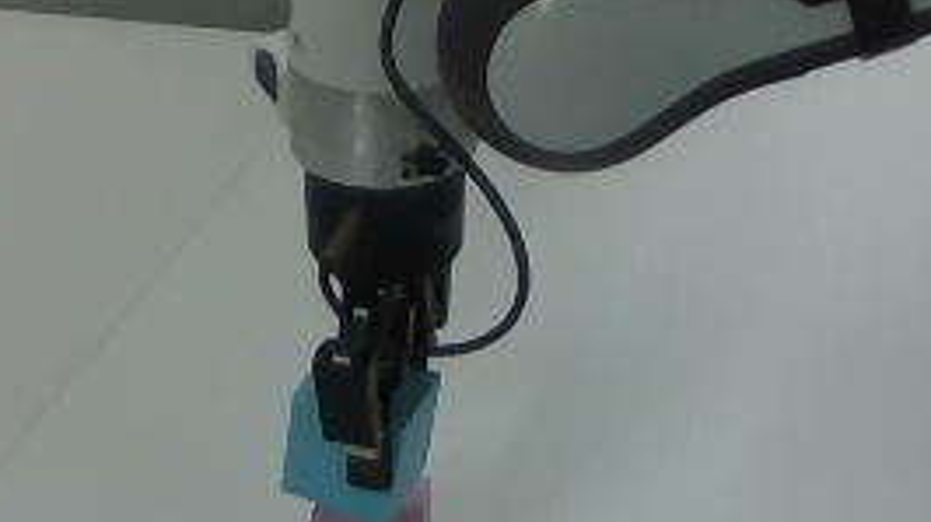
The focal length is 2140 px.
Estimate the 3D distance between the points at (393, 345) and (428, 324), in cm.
4.2
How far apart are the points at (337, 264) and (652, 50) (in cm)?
22.9
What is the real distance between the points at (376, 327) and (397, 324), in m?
0.023
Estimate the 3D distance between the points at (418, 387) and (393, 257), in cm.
13.2
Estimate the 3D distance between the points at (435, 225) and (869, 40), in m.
0.234
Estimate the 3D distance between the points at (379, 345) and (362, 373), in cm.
3.3
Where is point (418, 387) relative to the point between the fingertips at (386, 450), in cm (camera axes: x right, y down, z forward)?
1.6, -3.2, 0.3
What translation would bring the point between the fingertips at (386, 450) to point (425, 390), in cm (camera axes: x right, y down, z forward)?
2.0, -3.1, 0.3
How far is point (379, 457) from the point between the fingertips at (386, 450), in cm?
4.0
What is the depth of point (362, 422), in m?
1.005
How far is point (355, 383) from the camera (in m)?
0.985
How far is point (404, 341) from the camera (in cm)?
101.5
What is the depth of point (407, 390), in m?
1.098
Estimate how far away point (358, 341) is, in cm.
98.8
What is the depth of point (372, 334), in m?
0.996
